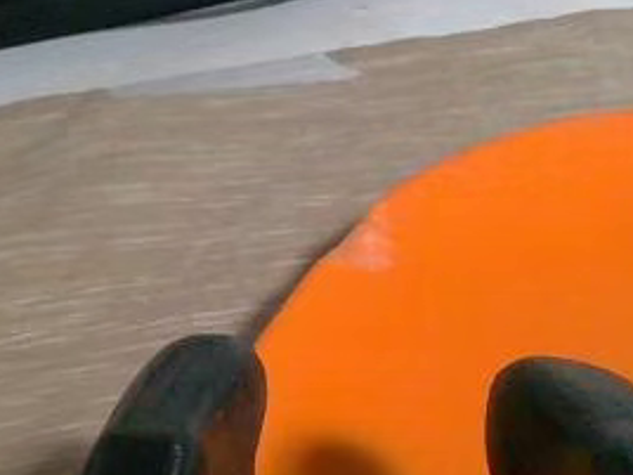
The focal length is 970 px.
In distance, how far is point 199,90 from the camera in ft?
0.93

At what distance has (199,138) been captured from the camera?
25.7 cm

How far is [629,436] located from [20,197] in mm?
194

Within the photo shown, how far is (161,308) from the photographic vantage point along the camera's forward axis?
19.4 cm

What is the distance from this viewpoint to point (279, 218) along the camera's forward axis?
21.8 centimetres

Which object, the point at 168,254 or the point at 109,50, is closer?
the point at 168,254

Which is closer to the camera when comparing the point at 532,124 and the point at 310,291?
the point at 310,291

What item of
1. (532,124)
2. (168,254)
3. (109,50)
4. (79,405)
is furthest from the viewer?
(109,50)

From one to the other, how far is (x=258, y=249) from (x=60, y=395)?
0.183 feet

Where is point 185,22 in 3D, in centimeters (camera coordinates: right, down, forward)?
(-4.5, -7.3, 33.1)

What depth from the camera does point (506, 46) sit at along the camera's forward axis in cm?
28.8

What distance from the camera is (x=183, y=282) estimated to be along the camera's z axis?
0.660 ft

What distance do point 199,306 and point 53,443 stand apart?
4.3 centimetres

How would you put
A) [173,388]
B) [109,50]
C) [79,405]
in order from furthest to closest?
[109,50], [79,405], [173,388]

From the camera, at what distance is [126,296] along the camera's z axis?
199 millimetres

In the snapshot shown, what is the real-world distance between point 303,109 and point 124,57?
7.8 cm

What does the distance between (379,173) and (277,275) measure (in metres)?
0.04

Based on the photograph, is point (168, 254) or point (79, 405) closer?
point (79, 405)

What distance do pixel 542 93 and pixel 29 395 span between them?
157 millimetres

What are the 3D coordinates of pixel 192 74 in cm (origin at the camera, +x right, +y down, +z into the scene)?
(-3.8, -4.9, 29.5)

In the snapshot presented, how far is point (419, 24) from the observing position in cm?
31.0

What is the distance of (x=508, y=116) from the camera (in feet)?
0.82

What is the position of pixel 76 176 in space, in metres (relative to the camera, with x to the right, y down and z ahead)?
(-0.062, -0.016, 0.246)
